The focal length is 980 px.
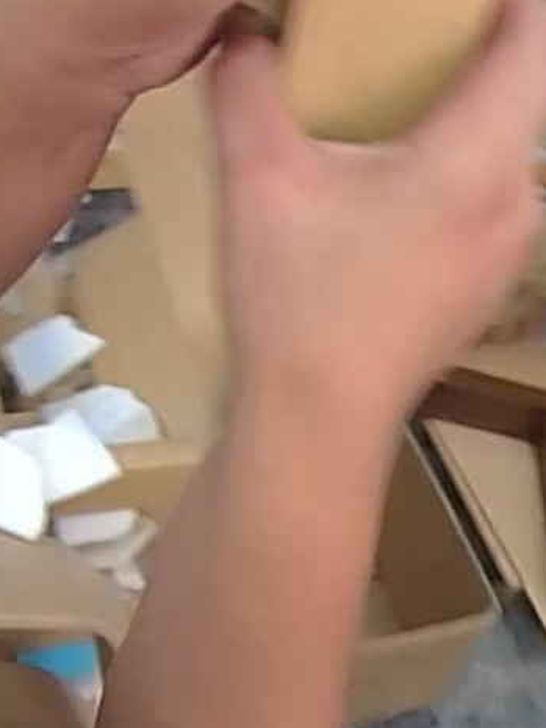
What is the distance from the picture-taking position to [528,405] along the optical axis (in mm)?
2039

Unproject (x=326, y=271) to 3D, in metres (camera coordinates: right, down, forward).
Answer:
(0.014, -0.025, 0.270)

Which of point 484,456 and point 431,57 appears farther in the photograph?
point 484,456

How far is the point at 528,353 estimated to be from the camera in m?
2.23

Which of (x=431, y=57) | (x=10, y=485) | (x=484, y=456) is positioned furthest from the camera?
(x=484, y=456)

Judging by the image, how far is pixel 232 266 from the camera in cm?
27.6

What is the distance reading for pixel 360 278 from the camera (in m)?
0.27

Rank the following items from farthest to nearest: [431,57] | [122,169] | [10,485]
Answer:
[122,169], [10,485], [431,57]

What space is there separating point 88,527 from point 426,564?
777 millimetres

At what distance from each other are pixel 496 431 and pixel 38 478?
4.544ft

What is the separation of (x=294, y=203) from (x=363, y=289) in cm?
3.0

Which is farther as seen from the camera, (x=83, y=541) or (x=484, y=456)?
(x=484, y=456)

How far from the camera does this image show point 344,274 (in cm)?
26.9

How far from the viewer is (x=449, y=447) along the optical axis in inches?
81.02

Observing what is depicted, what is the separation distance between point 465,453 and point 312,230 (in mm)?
1826

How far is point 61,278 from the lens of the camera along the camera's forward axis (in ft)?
4.50

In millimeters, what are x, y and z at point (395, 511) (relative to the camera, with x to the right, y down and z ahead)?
(196, 237, 1570)

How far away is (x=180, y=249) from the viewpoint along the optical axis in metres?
1.27

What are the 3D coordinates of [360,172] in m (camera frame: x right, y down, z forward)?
(0.024, -0.052, 0.271)

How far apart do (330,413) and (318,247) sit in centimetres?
5.0

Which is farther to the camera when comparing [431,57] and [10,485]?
[10,485]

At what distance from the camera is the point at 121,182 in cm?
122.4

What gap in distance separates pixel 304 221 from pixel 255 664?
0.481 ft
